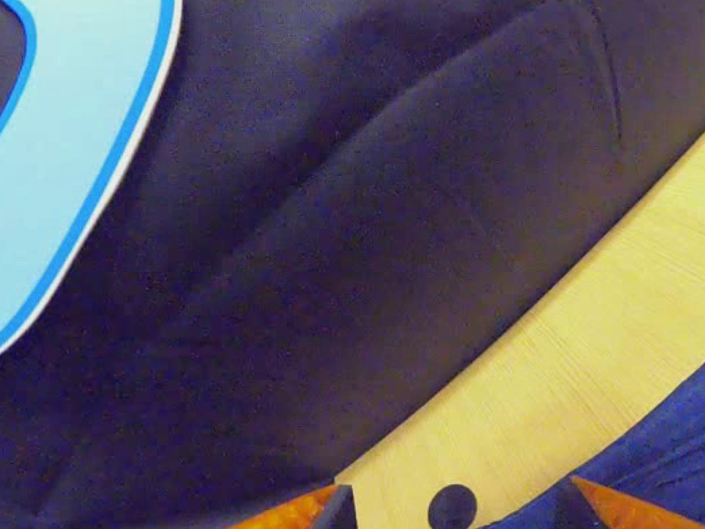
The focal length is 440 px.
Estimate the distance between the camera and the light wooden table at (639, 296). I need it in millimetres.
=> Estimated at 278 mm.
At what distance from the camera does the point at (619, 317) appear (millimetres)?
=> The point at (619, 317) sits about 283 mm away.
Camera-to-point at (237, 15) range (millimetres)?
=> 146 mm or so.
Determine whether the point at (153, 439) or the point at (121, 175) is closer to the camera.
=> Looks like the point at (121, 175).
